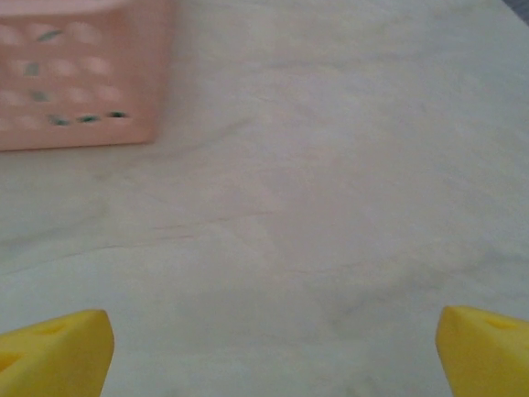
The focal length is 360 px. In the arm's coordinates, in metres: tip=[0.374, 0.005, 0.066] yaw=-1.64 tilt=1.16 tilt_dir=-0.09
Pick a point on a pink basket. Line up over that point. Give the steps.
Pink basket: pixel (76, 47)
Spot straight below the gripper: (267, 377)
Gap right in the image ≈ -0.079 m
Gap up in the image ≈ 0.103 m
Image right, in the arm's axes = (cos(yaw), sin(yaw)) = (cos(-1.64), sin(-1.64)) = (-0.069, -0.998)
Image up, in the arm's axes = (-sin(yaw), cos(yaw)) = (0.998, -0.069)
Move = gap right × image right + gap up × image up = -0.079 × (-0.069, -0.998) + 0.103 × (0.998, -0.069) = (0.108, 0.072) m
New position = tip + move = (0.374, 0.005) + (0.108, 0.072) = (0.482, 0.077) m
Length of the move = √(0.108² + 0.072²) = 0.130 m
Lined up already (within 0.02 m)? 0.130 ≥ 0.02, so no
